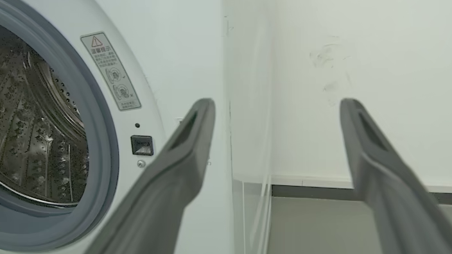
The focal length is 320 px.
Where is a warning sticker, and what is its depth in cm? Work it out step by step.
Position in the image: (96, 43)
Edge pixels: (92, 35), (132, 108)
Apparent span = √((132 - 92)² + (108 - 35)²) = 83 px
True span ≈ 8.1 cm
Distance from the camera = focal length × true span / apparent span = 320 × 8.1 / 83 = 31.2 cm
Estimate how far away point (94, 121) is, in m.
0.33
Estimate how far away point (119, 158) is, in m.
0.34
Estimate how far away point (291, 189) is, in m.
1.03
